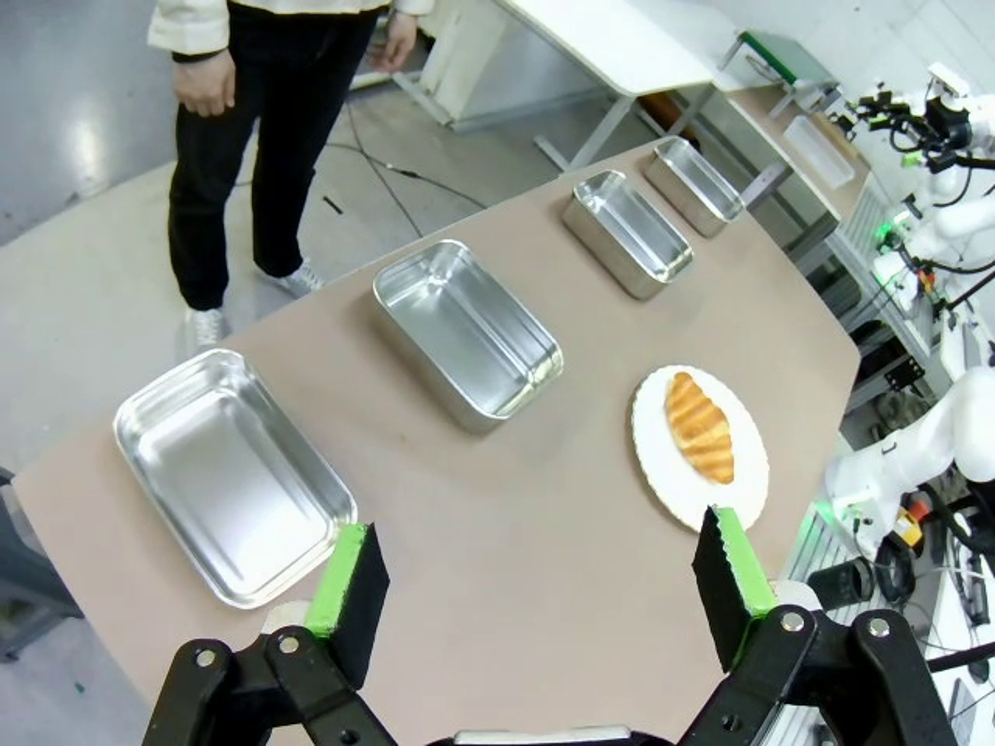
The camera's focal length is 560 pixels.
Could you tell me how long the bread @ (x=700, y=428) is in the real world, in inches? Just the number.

5.8

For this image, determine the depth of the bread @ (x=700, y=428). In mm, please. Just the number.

643

